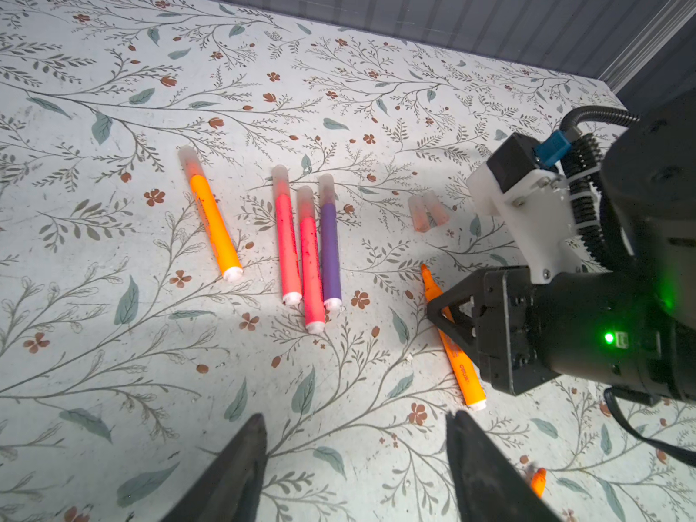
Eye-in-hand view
Quick check: the pinkish translucent pen cap at [280, 172] or the purple pen at [329, 259], which is closer to the claw? -> the purple pen
gripper pushed 9 centimeters where it points... still short of the thick orange marker pen at [469, 376]? -> yes
What lateral correction lines the TCP up with the thick orange marker pen at [469, 376] in cm? -> right by 9.3 centimeters
